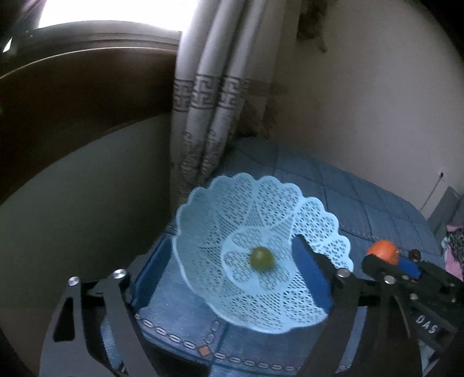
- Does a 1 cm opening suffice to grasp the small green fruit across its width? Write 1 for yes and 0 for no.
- 0
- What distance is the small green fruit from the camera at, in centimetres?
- roughly 19.5 cm
